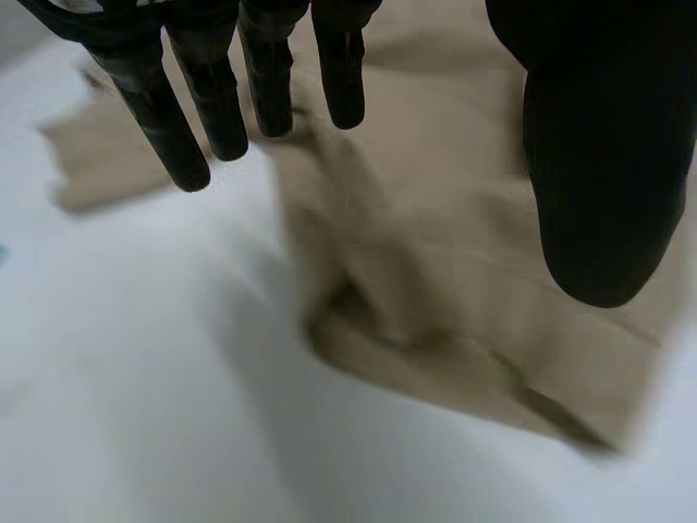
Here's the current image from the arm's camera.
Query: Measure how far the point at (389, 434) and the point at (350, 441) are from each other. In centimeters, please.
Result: Around 2 centimeters.
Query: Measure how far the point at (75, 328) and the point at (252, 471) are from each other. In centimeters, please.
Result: Around 14 centimeters.
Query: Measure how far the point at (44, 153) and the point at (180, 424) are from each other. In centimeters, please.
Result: Around 30 centimeters.
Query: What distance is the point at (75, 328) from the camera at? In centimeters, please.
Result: Around 25 centimeters.
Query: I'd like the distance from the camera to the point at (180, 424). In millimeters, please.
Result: Around 209 millimeters.
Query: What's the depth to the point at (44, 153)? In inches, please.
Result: Around 15 inches.
